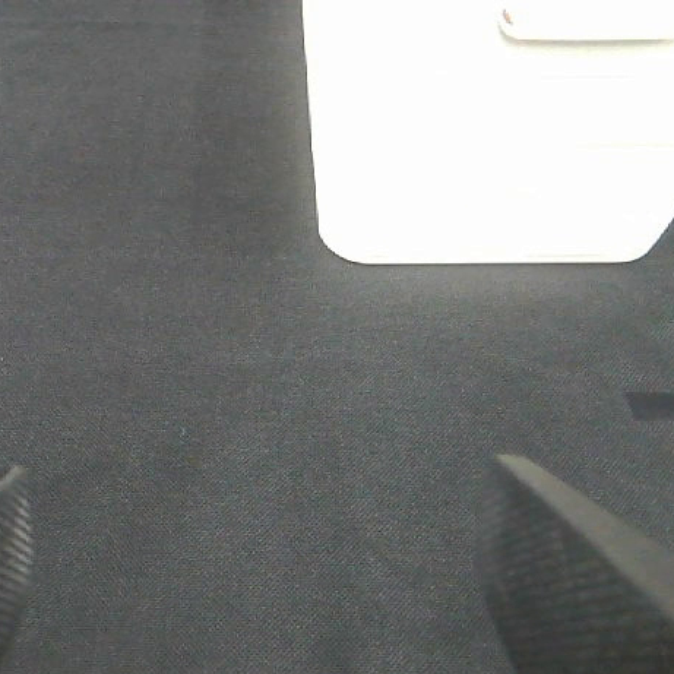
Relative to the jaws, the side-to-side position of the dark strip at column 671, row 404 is 0.246 m to the right.
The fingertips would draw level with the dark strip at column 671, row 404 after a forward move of 0.270 m.
